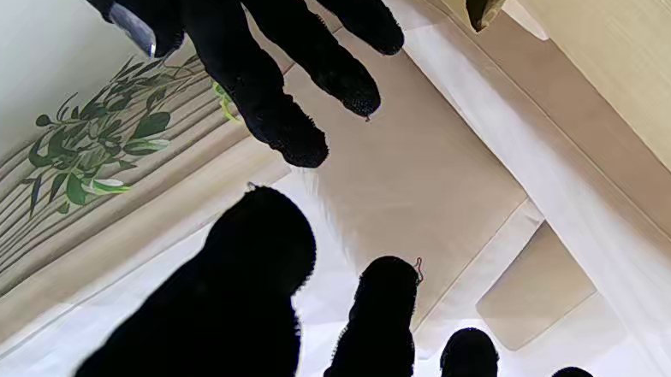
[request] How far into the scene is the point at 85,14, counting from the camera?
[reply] Approx. 36.5 inches.
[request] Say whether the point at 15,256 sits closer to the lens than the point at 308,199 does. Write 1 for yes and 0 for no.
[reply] 0
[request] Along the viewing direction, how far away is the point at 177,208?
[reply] Approx. 26.4 inches.
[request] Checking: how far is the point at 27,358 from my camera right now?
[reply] Approx. 27.4 inches.
